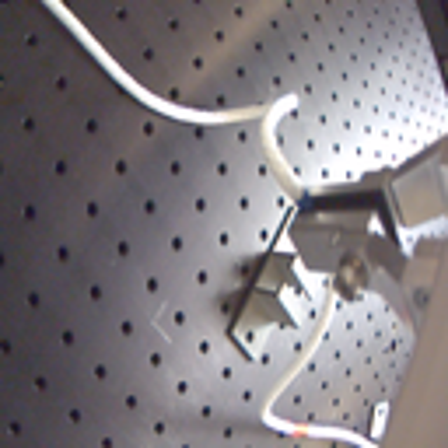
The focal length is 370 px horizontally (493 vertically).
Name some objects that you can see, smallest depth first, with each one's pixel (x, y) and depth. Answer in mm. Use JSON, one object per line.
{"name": "white cable", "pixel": [71, 22], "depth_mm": 178}
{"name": "gray metal bracket", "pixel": [274, 299], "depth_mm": 241}

